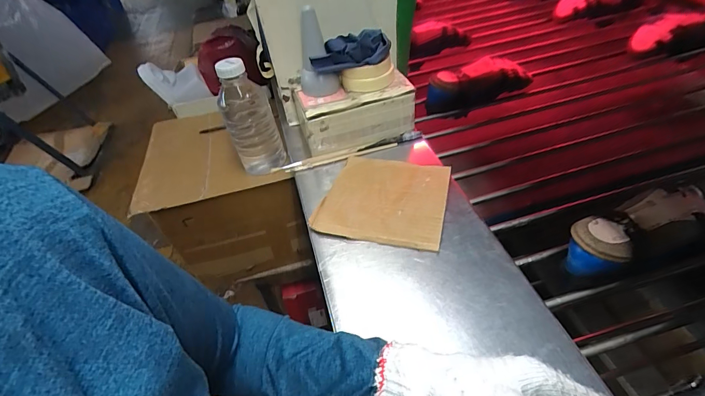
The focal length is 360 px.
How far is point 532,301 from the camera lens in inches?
16.11

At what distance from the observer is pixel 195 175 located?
0.79 m

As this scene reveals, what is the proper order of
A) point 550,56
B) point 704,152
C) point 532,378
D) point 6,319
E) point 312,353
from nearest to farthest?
1. point 6,319
2. point 532,378
3. point 312,353
4. point 704,152
5. point 550,56

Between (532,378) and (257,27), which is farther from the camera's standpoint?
(257,27)

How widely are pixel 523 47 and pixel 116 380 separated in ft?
3.69

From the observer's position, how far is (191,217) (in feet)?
2.47

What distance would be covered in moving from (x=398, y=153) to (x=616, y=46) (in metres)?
0.73

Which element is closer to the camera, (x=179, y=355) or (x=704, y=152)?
(x=179, y=355)

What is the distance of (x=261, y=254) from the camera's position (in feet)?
2.87

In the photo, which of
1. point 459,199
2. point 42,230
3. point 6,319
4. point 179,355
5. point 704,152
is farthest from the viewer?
point 704,152

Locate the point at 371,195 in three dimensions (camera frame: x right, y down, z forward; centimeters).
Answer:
(2.9, -0.4, 54.8)

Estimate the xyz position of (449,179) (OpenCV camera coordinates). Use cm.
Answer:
(15.1, -2.9, 56.0)

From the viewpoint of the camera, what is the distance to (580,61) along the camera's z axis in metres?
0.92

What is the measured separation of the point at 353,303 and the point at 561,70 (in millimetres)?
826

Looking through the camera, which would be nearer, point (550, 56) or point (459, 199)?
point (459, 199)

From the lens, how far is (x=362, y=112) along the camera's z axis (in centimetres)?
60.5

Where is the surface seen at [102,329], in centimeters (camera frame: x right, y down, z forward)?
(-9.9, 5.2, 14.4)

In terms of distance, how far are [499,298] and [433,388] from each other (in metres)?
0.23

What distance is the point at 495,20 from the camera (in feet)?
3.64

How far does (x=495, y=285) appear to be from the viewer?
0.43 m

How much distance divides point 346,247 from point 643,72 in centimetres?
89.0

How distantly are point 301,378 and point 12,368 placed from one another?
195 millimetres

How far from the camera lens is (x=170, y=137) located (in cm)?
88.9
